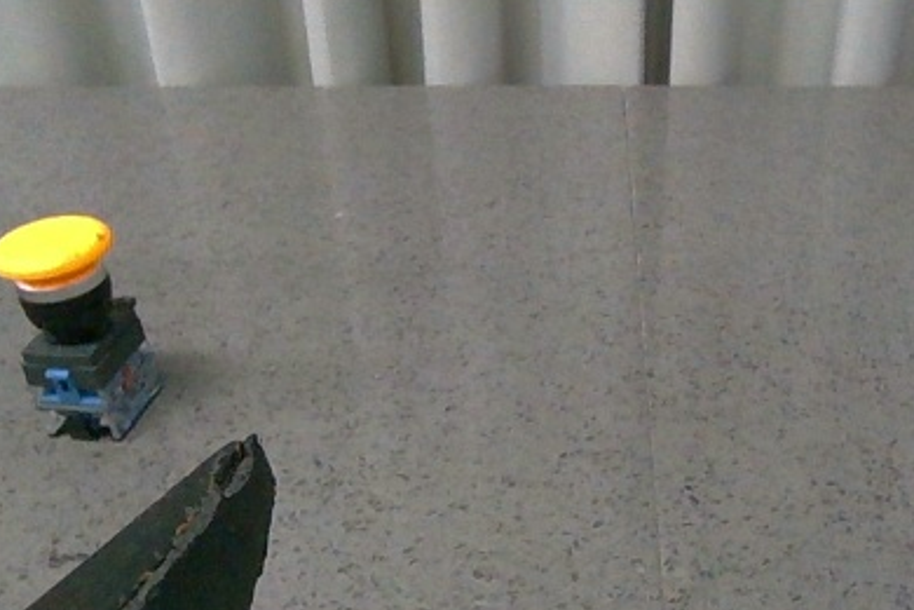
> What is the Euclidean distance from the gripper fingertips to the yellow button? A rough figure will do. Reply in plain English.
The yellow button is located 28 cm from the end effector's fingertips.
